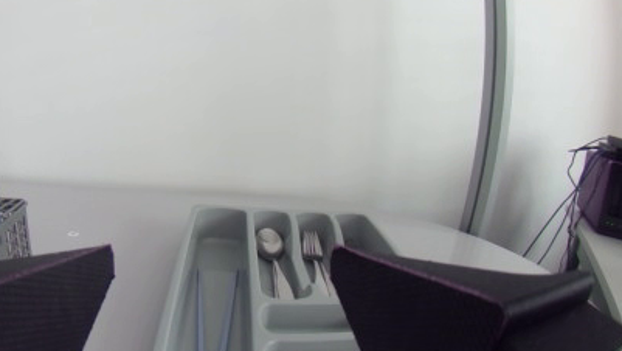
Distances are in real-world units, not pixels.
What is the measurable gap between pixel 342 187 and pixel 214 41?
1.505 ft

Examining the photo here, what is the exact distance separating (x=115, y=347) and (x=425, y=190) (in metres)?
0.846

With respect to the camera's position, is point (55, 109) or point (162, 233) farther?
point (55, 109)

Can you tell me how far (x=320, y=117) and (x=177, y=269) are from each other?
0.548 metres

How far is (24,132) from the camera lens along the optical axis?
2.094ft

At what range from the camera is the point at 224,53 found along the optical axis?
72.5 cm

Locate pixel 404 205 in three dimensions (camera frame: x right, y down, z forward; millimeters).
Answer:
(256, 82, 938)

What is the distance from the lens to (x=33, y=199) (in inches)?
22.34

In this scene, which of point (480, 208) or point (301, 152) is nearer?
point (480, 208)

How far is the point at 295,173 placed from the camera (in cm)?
83.7

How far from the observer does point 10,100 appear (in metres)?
0.607

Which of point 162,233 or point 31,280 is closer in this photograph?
point 31,280

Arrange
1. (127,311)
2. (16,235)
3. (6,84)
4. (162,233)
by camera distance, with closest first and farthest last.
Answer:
1. (16,235)
2. (127,311)
3. (162,233)
4. (6,84)

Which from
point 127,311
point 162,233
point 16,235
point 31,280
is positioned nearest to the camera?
point 31,280

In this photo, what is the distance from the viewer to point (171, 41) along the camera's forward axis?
688 millimetres

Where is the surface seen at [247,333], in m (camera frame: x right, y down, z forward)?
(-0.055, 0.153, 0.313)

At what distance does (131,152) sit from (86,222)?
0.820 ft

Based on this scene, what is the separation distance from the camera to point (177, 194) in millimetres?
746

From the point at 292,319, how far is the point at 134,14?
2.279ft

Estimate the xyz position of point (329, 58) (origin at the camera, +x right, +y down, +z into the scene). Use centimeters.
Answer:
(5.1, -26.8, 78.8)

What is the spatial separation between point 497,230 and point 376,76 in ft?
2.154

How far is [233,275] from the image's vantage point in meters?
0.450

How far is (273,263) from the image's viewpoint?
0.482m
